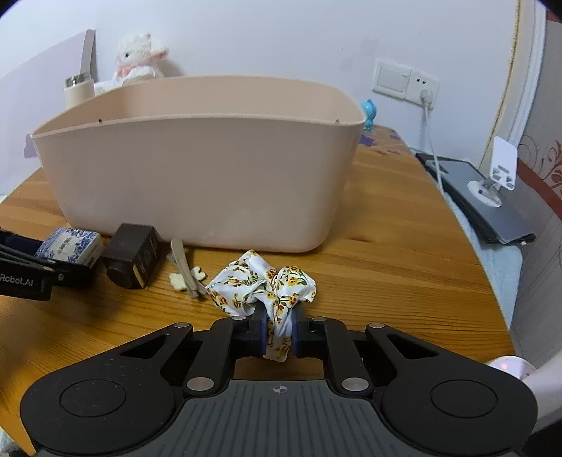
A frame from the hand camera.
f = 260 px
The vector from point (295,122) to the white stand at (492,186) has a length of 60.9 centimetres.
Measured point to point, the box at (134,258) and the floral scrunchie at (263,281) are 9.5 centimetres apart.
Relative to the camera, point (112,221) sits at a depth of 18.7 centimetres.
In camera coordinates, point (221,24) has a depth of 43.8 centimetres.
